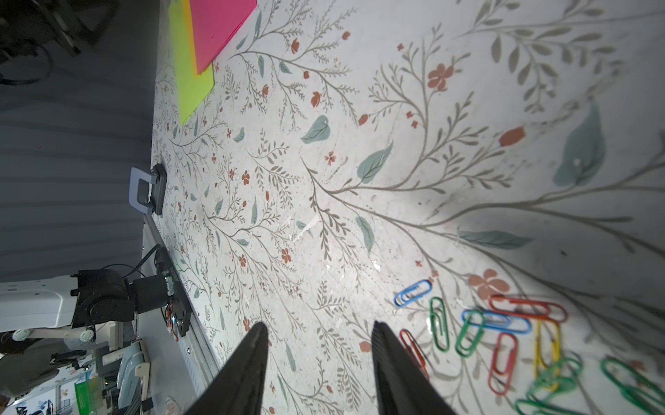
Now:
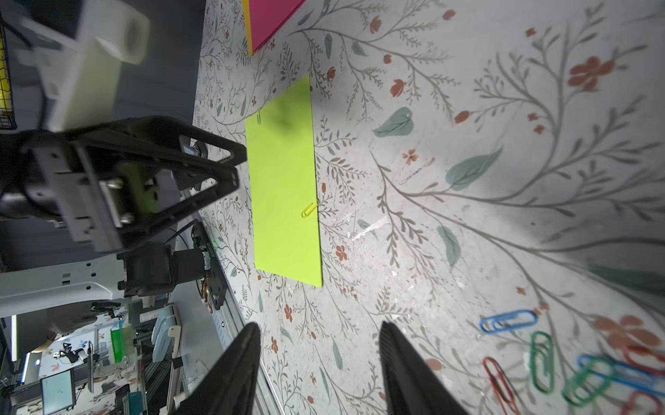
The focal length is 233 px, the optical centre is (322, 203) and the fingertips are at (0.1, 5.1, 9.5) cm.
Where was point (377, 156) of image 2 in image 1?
[306, 160]
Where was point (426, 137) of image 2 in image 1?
[340, 139]
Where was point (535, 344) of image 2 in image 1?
[433, 309]
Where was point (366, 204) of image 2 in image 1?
[301, 206]
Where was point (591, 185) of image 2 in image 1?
[451, 166]
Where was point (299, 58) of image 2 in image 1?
[239, 78]
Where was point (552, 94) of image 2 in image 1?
[419, 95]
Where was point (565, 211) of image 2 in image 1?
[438, 190]
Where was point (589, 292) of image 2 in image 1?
[461, 255]
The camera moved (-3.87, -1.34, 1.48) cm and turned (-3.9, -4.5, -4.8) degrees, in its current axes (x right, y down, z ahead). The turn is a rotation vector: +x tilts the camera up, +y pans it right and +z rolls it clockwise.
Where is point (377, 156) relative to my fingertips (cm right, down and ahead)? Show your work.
In image 1: (306, 160)
Lens distortion: small
Corrected for the turn = (306, 160) rotated by (3.9, 4.5, 4.8) degrees = (329, 143)
Shift in x = 329 − 377 = -48 px
Pixels from centre = 329 − 322 = 7 px
Depth = (focal length × move right − pixels from centre × move ahead) / shift = (233 × (-3.87) − 7 × 1.48) / (-48) = (-901.71 − 10.36) / (-48) = -912.07 / (-48) = 19.0 cm
Right of the camera ≈ 4.5 cm
Down from the camera ≈ -3.6 cm
Offset = (right, down, depth) − fingertips = (4.5, -3.6, 19.0) − (0.1, 5.1, 9.5) = (4.4, -8.7, 9.5) cm
Would the fingertips close on that exact spot? no
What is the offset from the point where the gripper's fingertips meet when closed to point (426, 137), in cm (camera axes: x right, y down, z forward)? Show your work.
In image 1: (340, 139)
Lens distortion: small
Corrected for the turn = (340, 139) rotated by (3.9, 4.5, 4.8) degrees = (365, 123)
Shift in x = 365 − 426 = -61 px
Pixels from centre = 365 − 322 = 43 px
Depth = (focal length × move right − pixels from centre × move ahead) / shift = (233 × (-3.87) − 43 × 1.48) / (-61) = (-901.71 − 63.64) / (-61) = -965.35 / (-61) = 15.8 cm
Right of the camera ≈ 7.1 cm
Down from the camera ≈ -4.2 cm
Offset = (right, down, depth) − fingertips = (7.1, -4.2, 15.8) − (0.1, 5.1, 9.5) = (7.0, -9.3, 6.3) cm
Would the fingertips close on that exact spot? no
